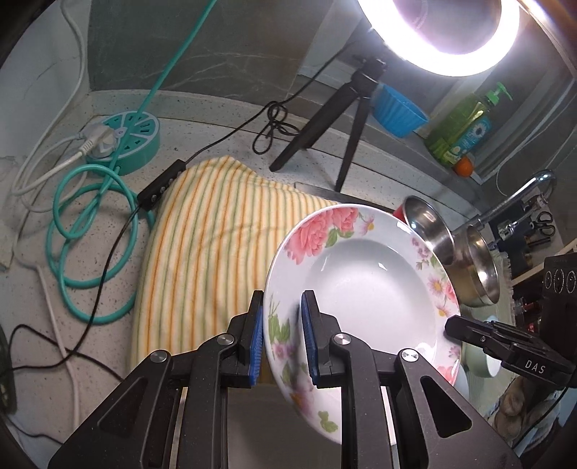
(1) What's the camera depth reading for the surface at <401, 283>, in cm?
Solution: 17.1
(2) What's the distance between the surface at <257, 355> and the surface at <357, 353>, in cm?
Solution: 3.7
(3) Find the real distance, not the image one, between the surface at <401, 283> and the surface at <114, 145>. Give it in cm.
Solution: 33.8
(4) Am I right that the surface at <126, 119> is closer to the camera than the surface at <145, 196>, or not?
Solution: No.
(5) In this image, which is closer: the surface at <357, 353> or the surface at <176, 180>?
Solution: surface at <357, 353>
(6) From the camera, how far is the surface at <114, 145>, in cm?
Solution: 18.8
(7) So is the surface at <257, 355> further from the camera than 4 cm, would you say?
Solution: Yes.
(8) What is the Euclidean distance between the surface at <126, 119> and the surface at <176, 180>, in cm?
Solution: 15.7
